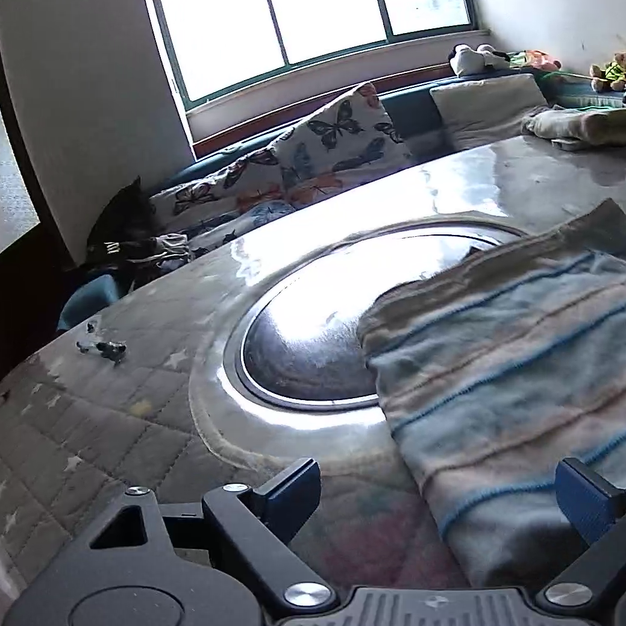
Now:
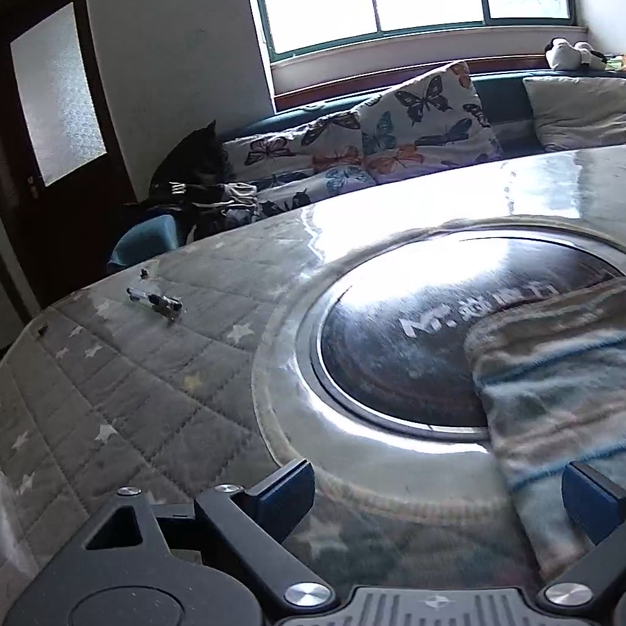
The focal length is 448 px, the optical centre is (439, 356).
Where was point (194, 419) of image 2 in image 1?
[144, 435]
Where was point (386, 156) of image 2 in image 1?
[306, 187]
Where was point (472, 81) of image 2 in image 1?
[380, 100]
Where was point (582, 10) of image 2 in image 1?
[482, 14]
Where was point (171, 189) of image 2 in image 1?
[106, 249]
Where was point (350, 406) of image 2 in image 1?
[269, 399]
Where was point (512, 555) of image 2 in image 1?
[402, 487]
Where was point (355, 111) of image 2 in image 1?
[271, 147]
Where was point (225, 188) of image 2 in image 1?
[157, 241]
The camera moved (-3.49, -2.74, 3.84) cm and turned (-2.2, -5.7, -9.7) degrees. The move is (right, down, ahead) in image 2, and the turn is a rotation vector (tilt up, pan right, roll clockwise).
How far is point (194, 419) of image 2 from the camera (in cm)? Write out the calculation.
Same point in image 1: (144, 435)
Lens distortion: too large to triangulate
Estimated depth ≈ 24.7 cm
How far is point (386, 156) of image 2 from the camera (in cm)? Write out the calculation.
Same point in image 1: (306, 187)
Lens distortion: too large to triangulate
Estimated depth ≈ 170.5 cm
